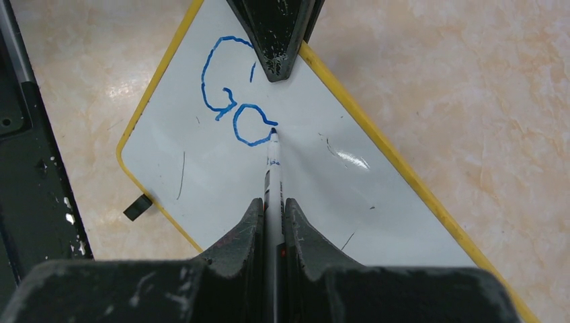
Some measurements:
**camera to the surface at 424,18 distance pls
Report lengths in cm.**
37.1 cm.

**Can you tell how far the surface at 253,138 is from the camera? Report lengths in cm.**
19.3 cm.

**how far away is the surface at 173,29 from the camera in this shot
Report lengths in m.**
0.321 m.

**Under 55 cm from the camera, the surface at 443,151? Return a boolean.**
True

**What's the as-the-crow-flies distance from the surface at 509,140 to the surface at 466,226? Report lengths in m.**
0.130 m.

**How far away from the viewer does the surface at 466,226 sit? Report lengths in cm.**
36.0 cm.

